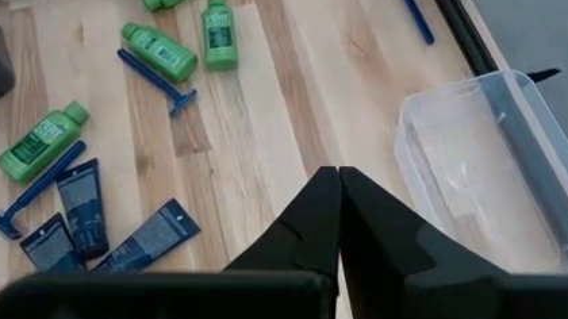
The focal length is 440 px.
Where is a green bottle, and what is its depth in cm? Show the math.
Pixel: (48, 139)
Edges: (34, 128), (57, 154)
Size in pixels = sqrt((57 - 34)**2 + (154 - 128)**2) = 35 px
True size ~ 3.8 cm
Distance = focal length * true size / size in pixels = 440 * 3.8 / 35 = 47.8 cm
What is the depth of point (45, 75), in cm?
52.5
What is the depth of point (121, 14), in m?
0.565
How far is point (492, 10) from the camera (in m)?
1.689
